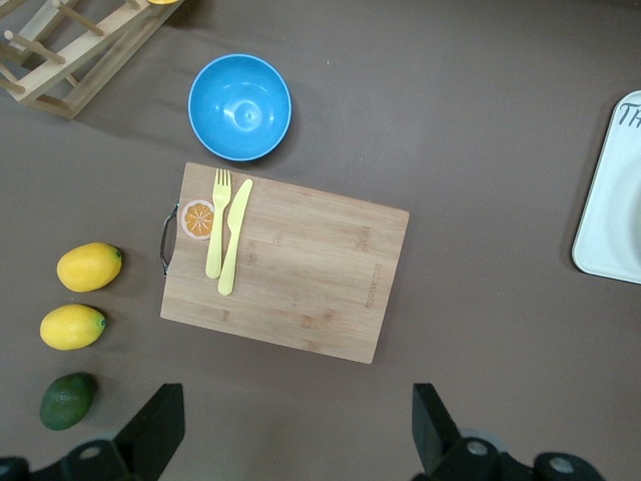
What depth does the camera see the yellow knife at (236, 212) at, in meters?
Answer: 0.554 m
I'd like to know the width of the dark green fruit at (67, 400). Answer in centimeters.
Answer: 6.5 cm
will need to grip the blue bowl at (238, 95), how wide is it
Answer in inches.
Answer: 5.2 in
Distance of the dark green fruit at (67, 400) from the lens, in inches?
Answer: 22.0 in
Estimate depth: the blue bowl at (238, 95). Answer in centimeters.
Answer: 53.2 cm
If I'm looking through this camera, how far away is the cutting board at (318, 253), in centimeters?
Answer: 56.5 cm
